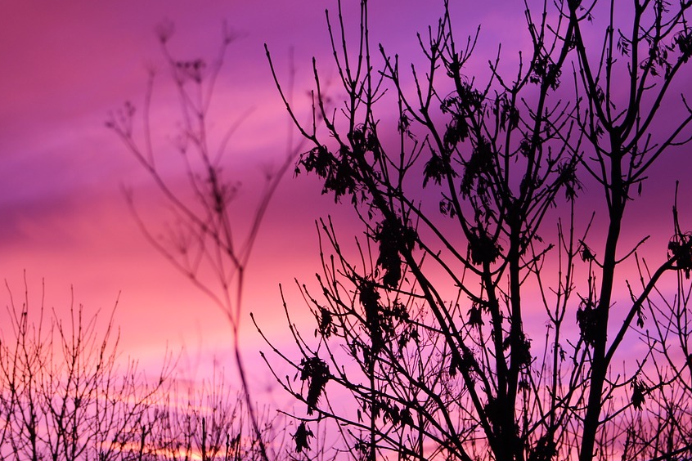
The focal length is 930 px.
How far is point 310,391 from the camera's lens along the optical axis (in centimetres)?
711

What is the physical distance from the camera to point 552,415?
24.3ft

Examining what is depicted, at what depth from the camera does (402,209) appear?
7607 millimetres

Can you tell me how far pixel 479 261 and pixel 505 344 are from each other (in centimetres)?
71

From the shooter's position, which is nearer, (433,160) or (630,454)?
(433,160)

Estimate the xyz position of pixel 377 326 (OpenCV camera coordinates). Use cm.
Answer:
(25, 76, 738)

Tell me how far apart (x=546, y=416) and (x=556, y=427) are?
20cm

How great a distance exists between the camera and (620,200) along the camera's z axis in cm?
758

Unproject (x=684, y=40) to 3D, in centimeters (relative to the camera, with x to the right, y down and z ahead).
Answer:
(265, -149, 757)

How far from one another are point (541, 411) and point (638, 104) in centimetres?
258

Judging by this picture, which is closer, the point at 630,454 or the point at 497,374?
the point at 497,374

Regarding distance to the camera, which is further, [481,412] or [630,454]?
[630,454]

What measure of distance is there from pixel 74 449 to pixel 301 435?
1384 cm

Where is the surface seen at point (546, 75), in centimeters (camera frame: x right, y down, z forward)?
(161, -124, 764)

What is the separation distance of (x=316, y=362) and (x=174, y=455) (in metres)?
13.9

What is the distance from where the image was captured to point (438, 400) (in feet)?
23.0

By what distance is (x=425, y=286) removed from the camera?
25.0ft

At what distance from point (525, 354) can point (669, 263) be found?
1.38 metres

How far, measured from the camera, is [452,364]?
7428 millimetres

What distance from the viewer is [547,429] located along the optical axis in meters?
7.36

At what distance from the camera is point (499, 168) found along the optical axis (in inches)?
299
